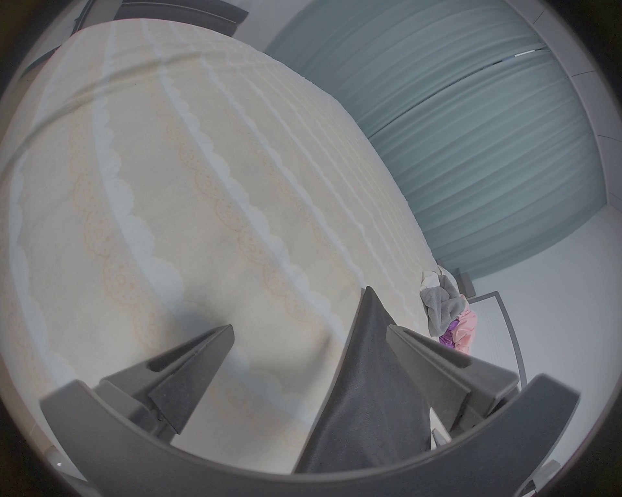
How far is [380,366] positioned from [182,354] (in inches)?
6.82

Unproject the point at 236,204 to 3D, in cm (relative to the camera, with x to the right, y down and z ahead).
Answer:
(-5.6, -3.4, 11.8)

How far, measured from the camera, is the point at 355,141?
56.7cm

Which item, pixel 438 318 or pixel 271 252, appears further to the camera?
pixel 438 318

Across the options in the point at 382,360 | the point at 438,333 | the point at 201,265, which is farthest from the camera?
the point at 438,333

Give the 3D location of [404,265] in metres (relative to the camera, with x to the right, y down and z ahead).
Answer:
(0.224, 0.040, 0.370)

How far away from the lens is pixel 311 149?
246 millimetres

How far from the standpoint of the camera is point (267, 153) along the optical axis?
0.166 m

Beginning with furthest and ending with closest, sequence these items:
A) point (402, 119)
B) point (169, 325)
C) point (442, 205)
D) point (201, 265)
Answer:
1. point (442, 205)
2. point (402, 119)
3. point (201, 265)
4. point (169, 325)

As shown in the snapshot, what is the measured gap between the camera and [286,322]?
11.2 cm

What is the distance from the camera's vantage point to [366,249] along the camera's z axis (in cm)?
24.4

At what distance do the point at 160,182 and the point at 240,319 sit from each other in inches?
3.98

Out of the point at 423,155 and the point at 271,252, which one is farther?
the point at 423,155

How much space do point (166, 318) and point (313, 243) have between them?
0.131m

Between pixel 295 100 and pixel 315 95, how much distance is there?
1.102ft

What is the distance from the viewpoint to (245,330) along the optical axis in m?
0.090

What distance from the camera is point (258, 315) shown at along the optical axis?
100 millimetres

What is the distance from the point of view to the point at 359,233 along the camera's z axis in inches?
9.74

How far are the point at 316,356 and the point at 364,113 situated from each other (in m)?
1.663

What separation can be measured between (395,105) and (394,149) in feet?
1.220

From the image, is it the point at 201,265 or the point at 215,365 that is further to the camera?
the point at 201,265

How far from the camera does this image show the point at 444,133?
91.8 centimetres

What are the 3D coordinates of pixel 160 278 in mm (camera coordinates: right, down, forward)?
(-77, 15, 68)
